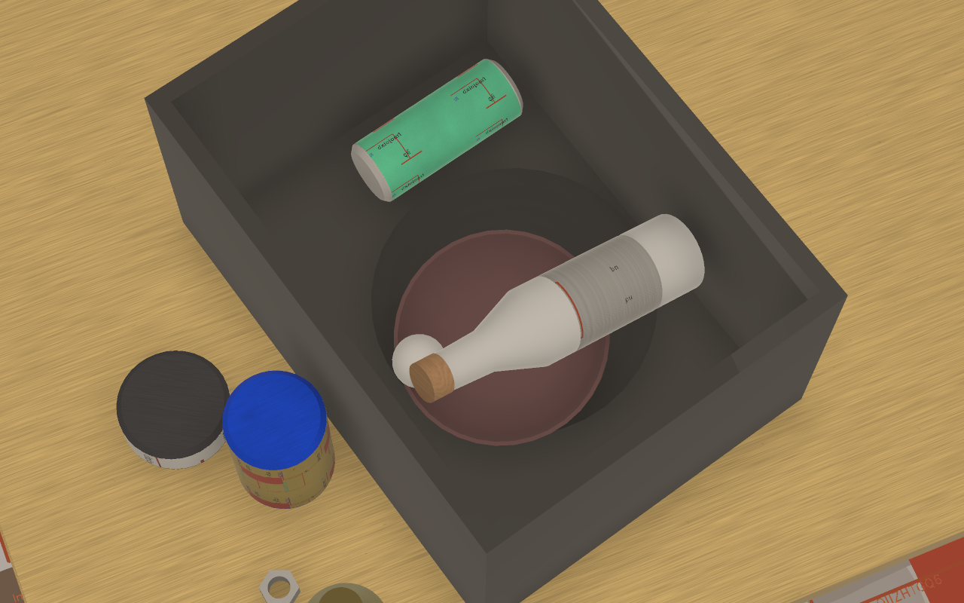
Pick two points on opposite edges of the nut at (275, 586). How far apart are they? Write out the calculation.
Physical size ≈ 2.9 cm
Endpoints: (259, 586), (298, 586)
Size in the image = 298 − 259 = 39 px
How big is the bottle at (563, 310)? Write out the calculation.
Physical size ≈ 23.6 cm
Endpoints: (414, 387), (696, 242)
Size in the image = √((696 − 414)² + (387 − 242)²) = 317 px
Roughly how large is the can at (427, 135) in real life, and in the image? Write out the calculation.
Physical size ≈ 13.9 cm
Endpoints: (363, 178), (512, 80)
Size in the image = √((512 − 363)² + (178 − 80)²) = 178 px
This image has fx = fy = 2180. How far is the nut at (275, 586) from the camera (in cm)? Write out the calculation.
Depth = focal length × physical size / size in the image = 2180 × 2.9 / 39 = 162.1 cm
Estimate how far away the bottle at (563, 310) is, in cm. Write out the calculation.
Depth = focal length × physical size / size in the image = 2180 × 23.6 / 317 = 162.3 cm
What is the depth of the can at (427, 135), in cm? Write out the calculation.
Depth = focal length × physical size / size in the image = 2180 × 13.9 / 178 = 170.2 cm
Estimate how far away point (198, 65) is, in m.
1.519
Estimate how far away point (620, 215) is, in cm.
169.0
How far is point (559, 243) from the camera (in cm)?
170.2
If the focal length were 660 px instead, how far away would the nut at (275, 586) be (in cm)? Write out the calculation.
Depth = focal length × physical size / size in the image = 660 × 2.9 / 39 = 49.1 cm
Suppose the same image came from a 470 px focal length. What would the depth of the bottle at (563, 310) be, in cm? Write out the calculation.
Depth = focal length × physical size / size in the image = 470 × 23.6 / 317 = 35.0 cm
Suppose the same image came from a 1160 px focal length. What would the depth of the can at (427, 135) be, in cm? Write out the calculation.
Depth = focal length × physical size / size in the image = 1160 × 13.9 / 178 = 90.6 cm
